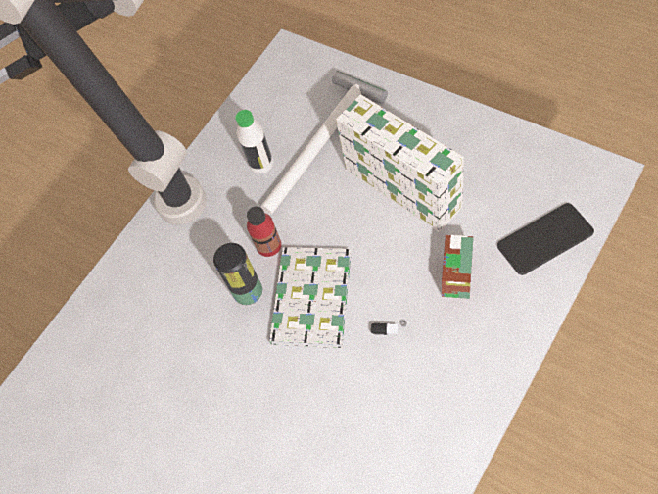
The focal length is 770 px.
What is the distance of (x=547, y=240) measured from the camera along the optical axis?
1285 mm

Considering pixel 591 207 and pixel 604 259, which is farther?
pixel 604 259

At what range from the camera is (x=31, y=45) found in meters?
1.224

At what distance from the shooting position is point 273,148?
1.460m

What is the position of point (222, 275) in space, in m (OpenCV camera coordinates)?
(-0.169, 0.046, 1.218)

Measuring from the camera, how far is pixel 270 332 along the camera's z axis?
126.6cm

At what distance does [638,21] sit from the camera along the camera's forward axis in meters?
2.272

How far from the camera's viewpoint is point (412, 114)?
1.453 meters

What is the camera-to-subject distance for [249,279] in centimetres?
124.4

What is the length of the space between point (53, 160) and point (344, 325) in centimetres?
142.6

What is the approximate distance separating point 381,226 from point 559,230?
11.66 inches

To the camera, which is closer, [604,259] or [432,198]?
[432,198]

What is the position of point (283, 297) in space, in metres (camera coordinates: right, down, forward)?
(-0.077, 0.085, 1.292)

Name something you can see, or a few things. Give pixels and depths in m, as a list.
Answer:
- bottle (262, 231): 1.280 m
- hammer (322, 134): 1.429 m
- phone (545, 238): 1.287 m
- plug (384, 328): 1.243 m

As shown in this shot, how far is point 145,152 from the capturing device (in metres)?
1.245

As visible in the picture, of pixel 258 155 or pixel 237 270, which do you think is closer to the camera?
pixel 237 270

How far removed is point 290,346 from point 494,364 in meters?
0.327

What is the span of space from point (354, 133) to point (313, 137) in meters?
0.178
